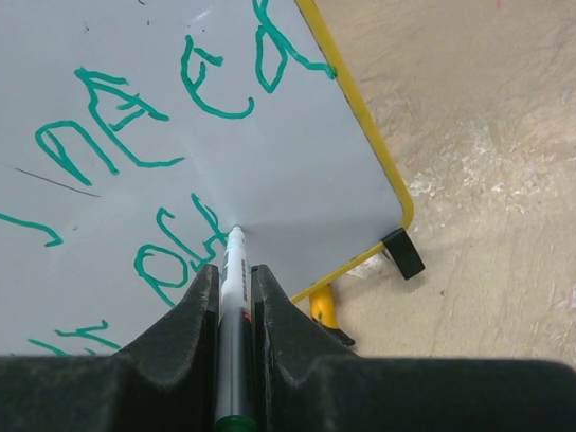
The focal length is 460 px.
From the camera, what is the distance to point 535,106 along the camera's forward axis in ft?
0.94

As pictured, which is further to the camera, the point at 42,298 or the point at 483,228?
the point at 483,228

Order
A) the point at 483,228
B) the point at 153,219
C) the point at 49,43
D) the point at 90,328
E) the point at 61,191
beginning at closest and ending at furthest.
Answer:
the point at 49,43, the point at 61,191, the point at 153,219, the point at 90,328, the point at 483,228

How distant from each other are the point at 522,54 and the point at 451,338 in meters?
0.18

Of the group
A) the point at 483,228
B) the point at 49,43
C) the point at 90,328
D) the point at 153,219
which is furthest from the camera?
the point at 483,228

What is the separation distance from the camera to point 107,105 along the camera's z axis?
0.16 metres

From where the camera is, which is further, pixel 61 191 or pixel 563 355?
pixel 563 355

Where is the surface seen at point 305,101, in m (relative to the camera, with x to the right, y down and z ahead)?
(0.007, -0.047, 0.192)

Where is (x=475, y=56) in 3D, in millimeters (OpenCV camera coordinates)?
(120, -103, 312)

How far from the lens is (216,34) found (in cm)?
16.3

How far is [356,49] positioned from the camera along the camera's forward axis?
344 mm

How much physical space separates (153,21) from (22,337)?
161mm

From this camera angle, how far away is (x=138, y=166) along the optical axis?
7.15 inches

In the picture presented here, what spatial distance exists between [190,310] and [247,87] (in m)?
0.10

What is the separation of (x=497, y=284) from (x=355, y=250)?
3.02 inches

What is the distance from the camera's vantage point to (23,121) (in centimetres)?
15.5

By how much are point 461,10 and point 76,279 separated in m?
0.30

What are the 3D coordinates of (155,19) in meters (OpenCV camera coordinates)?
(-0.045, -0.066, 0.153)

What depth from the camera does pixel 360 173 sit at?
22.7cm

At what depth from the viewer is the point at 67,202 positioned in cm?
17.9

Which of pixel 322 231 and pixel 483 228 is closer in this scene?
pixel 322 231

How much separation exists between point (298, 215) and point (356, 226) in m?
0.04

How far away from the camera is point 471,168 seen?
0.932 ft
